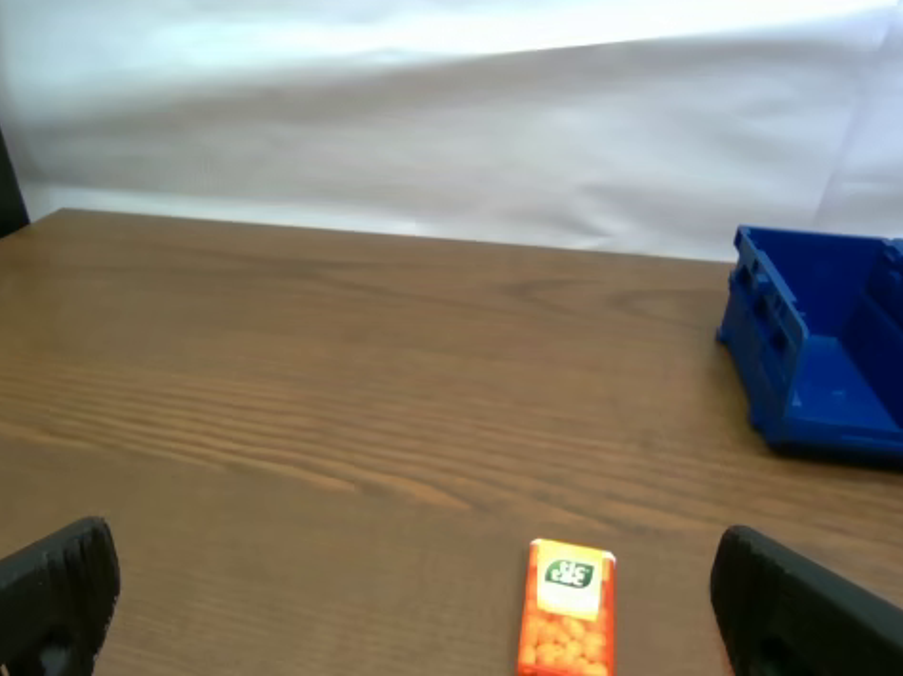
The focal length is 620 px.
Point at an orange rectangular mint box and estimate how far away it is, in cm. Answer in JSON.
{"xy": [564, 648], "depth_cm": 24.3}
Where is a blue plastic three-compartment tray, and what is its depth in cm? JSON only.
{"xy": [869, 334], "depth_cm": 41.0}
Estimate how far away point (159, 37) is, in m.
0.585
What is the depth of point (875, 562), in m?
0.294
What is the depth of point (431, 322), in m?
0.490
